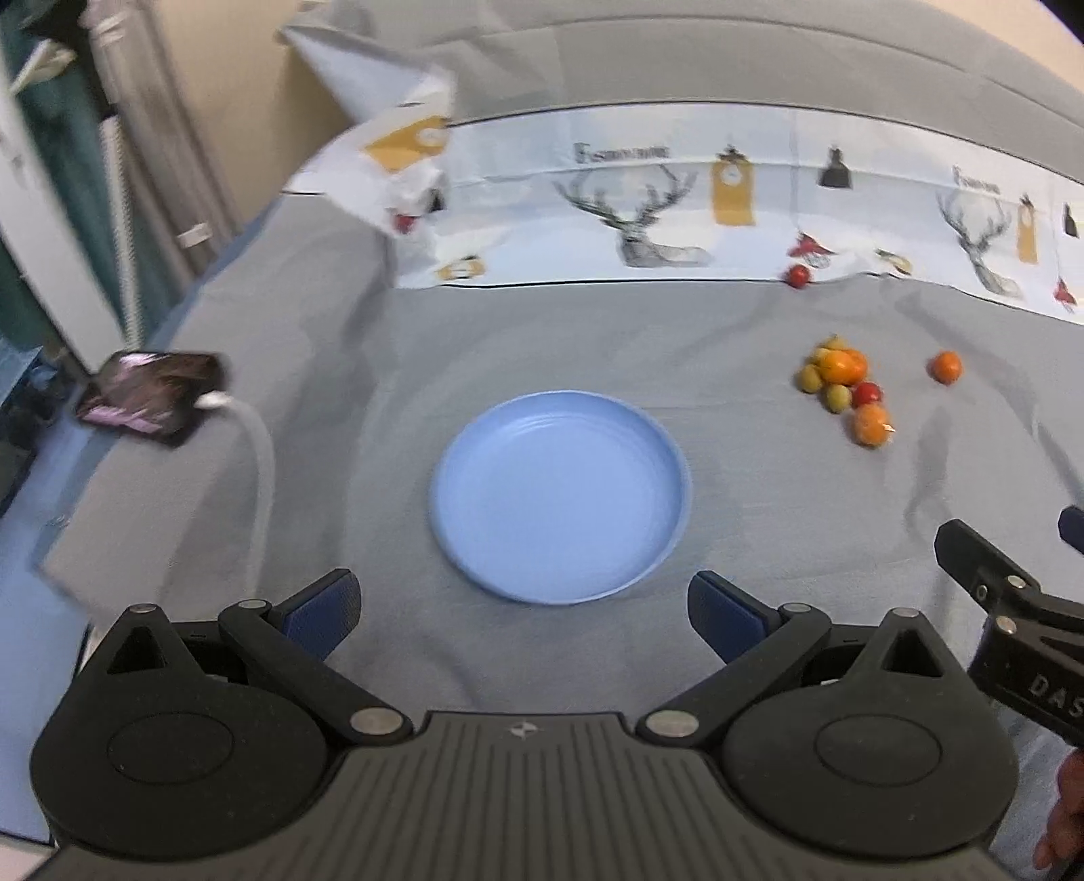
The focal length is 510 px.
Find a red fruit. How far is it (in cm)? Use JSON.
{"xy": [867, 393], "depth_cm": 40.8}
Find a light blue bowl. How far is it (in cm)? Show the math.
Location: (559, 497)
Edge pixels: (431, 489), (690, 505)
Size in pixels = sqrt((690 - 431)**2 + (505 - 489)**2) = 259 px
Real size ~ 19.9 cm
Depth = focal length * real size / size in pixels = 510 * 19.9 / 259 = 39.2 cm
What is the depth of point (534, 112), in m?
0.553
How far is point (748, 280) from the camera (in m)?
0.558
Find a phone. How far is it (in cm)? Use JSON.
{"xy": [141, 393], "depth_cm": 28.8}
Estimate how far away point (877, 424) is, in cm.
38.0
